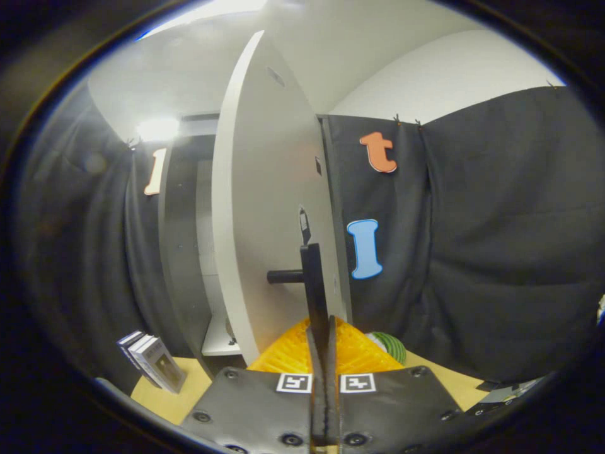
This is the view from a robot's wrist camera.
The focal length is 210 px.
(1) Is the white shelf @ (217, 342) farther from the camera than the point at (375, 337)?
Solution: No.
